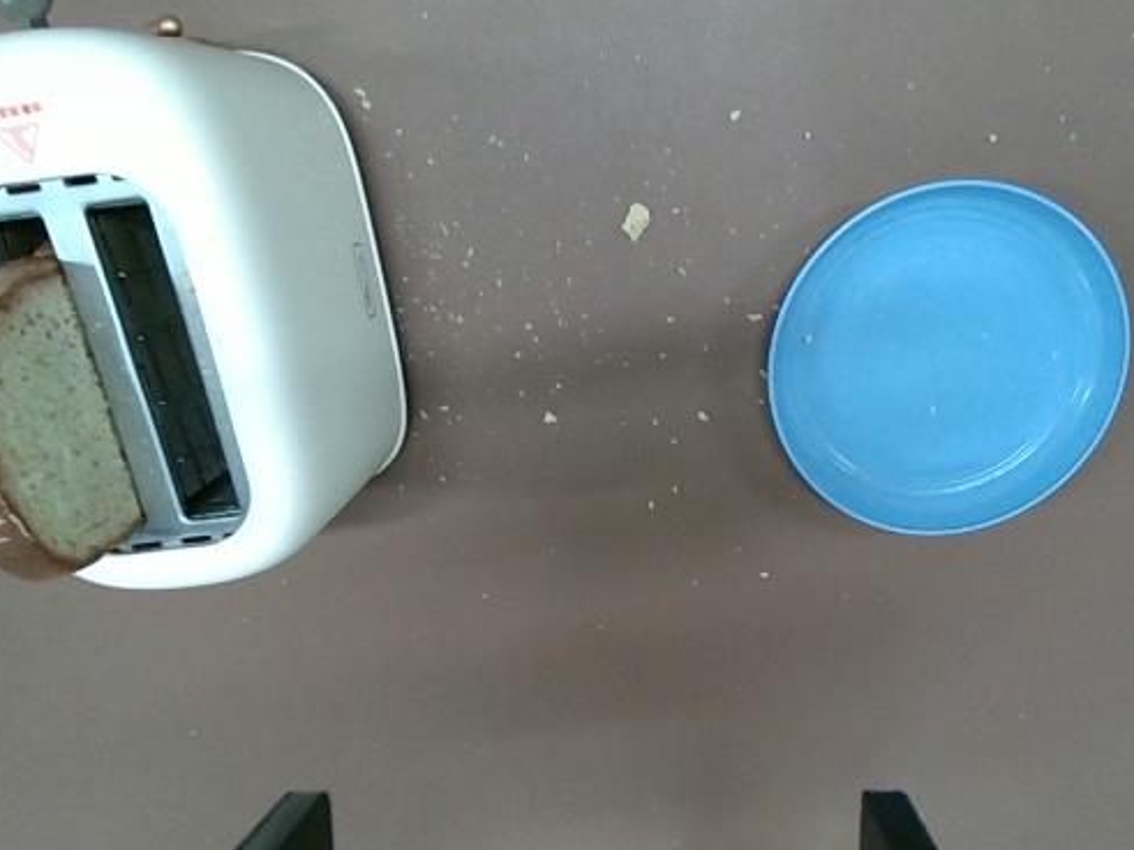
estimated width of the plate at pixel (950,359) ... 19.8 cm
